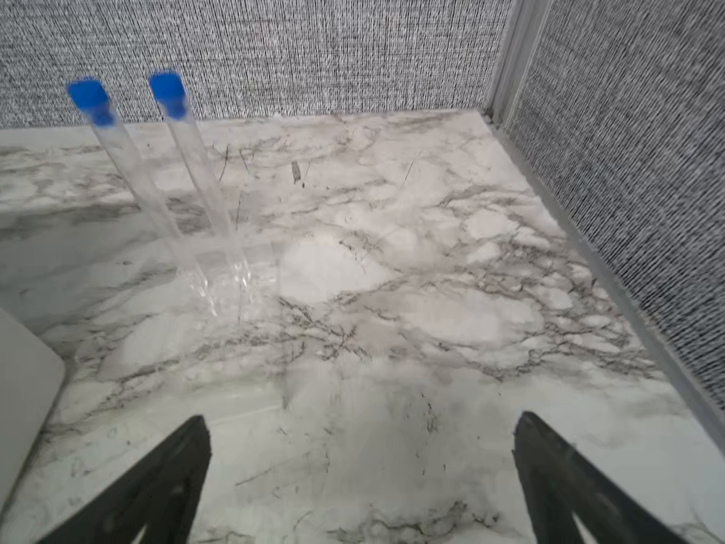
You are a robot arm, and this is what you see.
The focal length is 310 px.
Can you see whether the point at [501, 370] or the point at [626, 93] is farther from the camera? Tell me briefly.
It would be the point at [626, 93].
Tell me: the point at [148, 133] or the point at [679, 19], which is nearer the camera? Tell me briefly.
Looks like the point at [679, 19].
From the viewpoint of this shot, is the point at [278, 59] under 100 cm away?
yes
